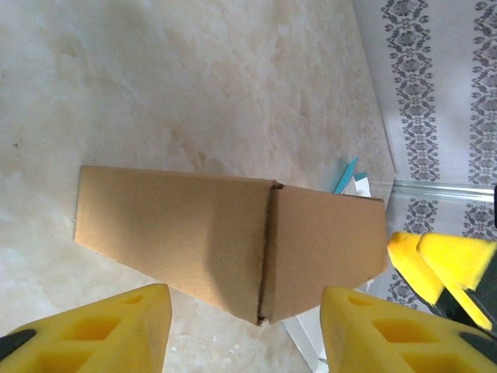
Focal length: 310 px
Input: Report the depth value at the brown cardboard box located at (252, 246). (Unit: m)
Output: Close to 0.110 m.
Input: I'm the arm. In my wrist camera, how far is the brown cardboard box above or below where I'm pointing, in m?
Output: You need 0.005 m up.
